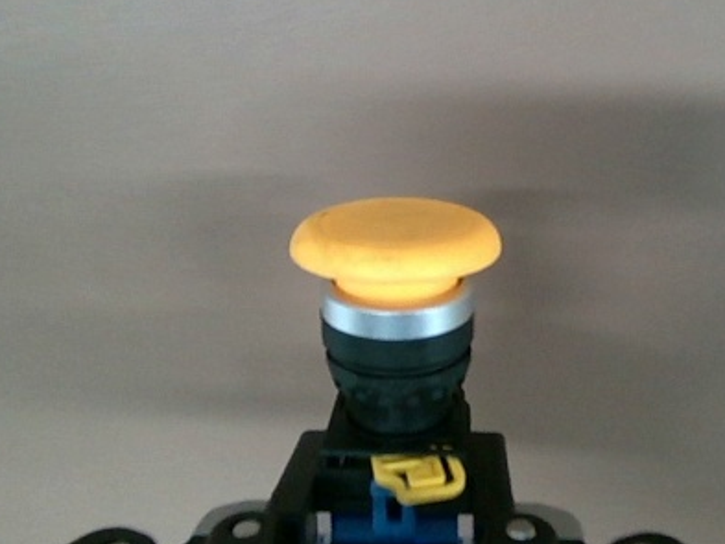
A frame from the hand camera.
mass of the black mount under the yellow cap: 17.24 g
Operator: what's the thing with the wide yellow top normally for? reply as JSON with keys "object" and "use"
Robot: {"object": "yellow mushroom-head push button", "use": "pressed by hand to switch or signal a machine"}
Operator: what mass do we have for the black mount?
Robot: 17.24 g
Operator: Depth to point (635, 443), please.
Robot: 0.225 m.
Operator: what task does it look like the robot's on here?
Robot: It looks to be lining up with a yellow mushroom-head button, probably to press it.
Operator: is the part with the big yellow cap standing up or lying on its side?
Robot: standing upright
Operator: Estimate the camera's range to point (178, 508).
Robot: 0.258 m.
Operator: Quick one: depth of point (657, 419)?
Robot: 0.221 m.
Operator: What's the depth to the yellow-capped button at (397, 325)?
Robot: 0.129 m.
